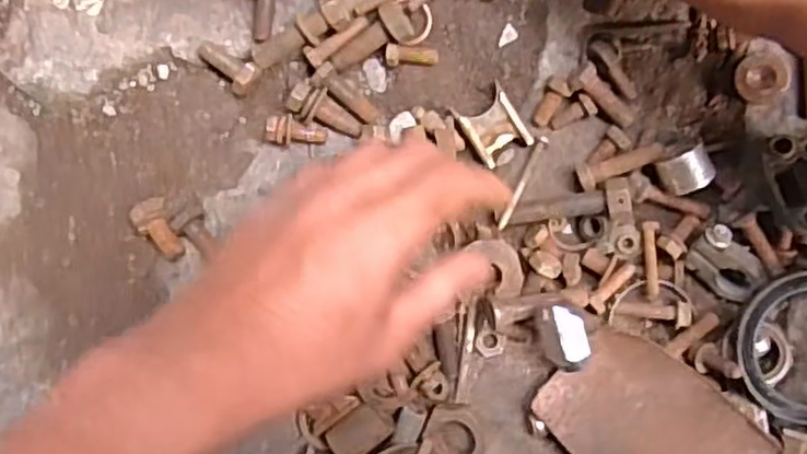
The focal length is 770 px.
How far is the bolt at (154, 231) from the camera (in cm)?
40.5
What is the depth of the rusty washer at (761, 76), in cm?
37.2
